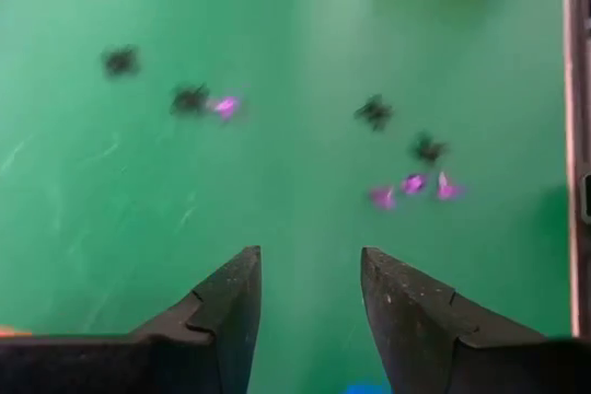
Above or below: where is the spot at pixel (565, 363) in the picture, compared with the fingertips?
Below

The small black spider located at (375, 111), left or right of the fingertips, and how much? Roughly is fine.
7 cm to the right

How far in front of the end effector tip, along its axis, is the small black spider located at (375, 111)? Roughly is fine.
About 21 cm

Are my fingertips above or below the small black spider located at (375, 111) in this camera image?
Below

